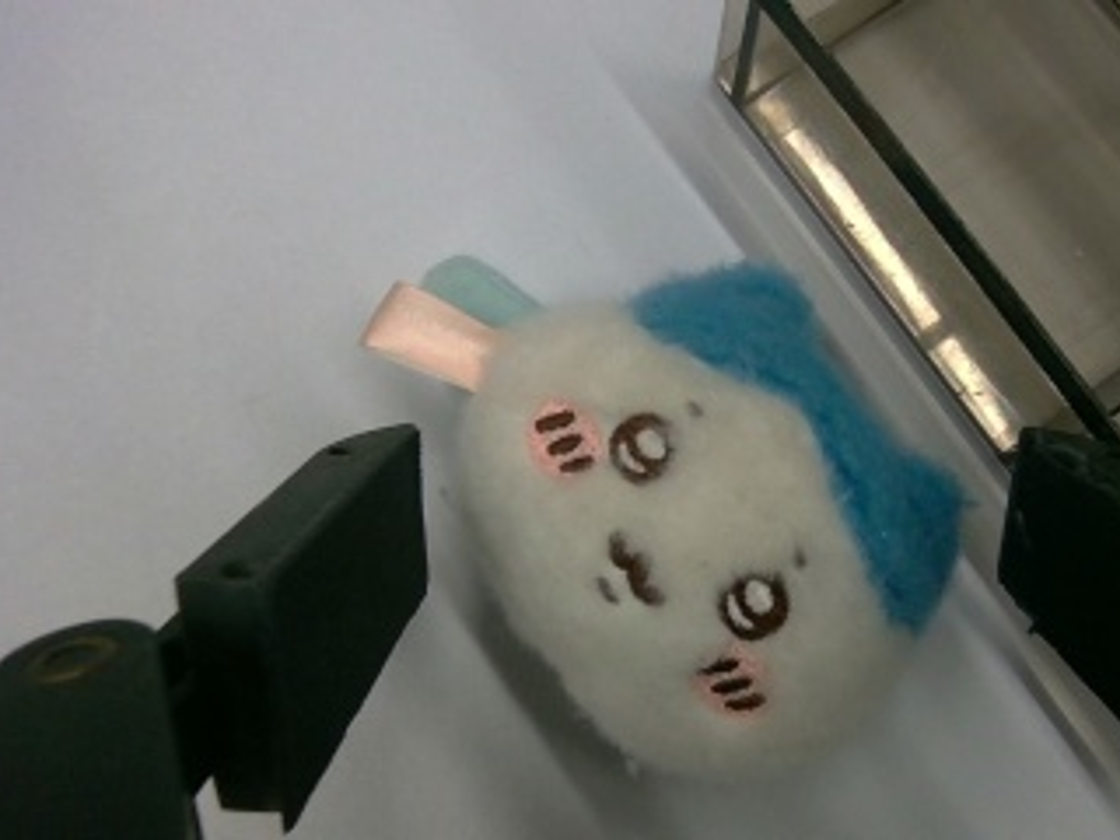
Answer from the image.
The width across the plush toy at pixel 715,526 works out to 6.4 cm.
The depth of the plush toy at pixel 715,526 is 8.2 cm.
